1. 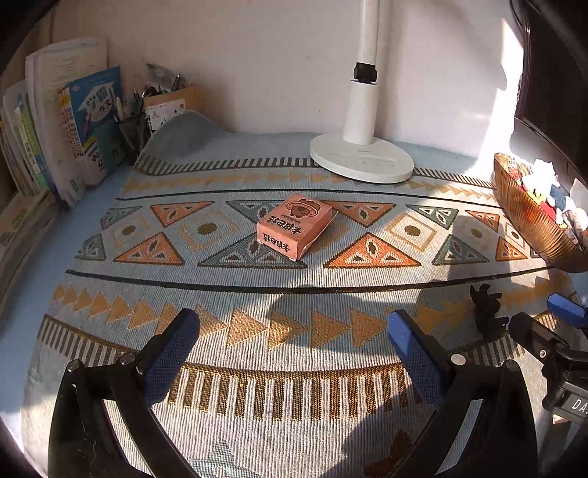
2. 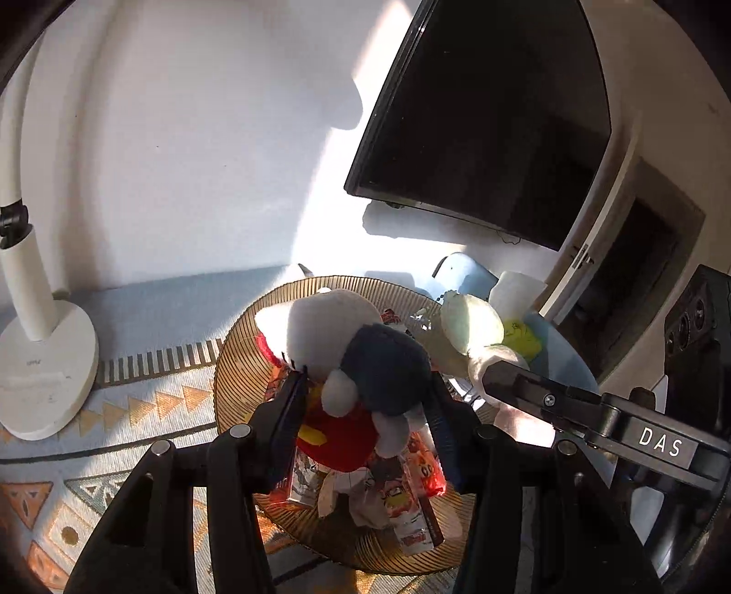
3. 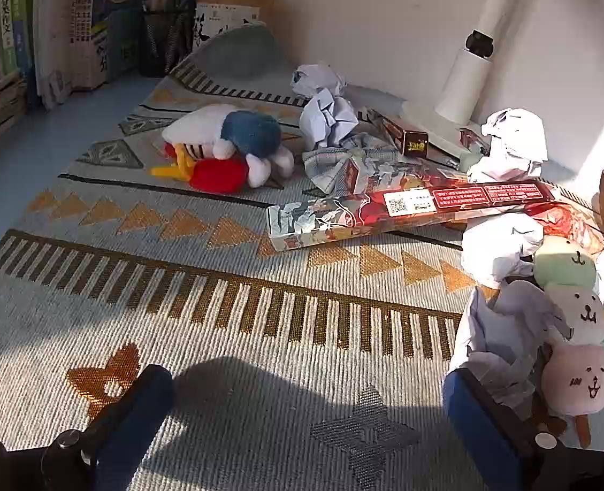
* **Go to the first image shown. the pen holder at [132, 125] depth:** 0.292 m.
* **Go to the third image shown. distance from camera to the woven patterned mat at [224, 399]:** 0.110 m.
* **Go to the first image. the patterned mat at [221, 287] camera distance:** 0.158 m.
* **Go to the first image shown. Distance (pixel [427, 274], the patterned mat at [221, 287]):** 0.167 m.
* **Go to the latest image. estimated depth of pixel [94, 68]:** 0.308 m.
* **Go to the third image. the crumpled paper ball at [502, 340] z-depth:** 0.111 m.
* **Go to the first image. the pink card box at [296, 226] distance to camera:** 0.174 m.
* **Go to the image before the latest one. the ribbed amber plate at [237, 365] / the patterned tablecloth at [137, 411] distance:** 0.107 m.
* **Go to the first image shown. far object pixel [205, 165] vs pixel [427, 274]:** Pixel [205, 165].
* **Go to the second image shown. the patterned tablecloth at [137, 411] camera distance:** 0.159 m.
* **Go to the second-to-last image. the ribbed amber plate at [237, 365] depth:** 0.173 m.
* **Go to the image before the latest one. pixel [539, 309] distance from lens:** 1.588 m.
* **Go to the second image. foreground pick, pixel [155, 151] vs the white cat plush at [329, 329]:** The white cat plush at [329, 329].
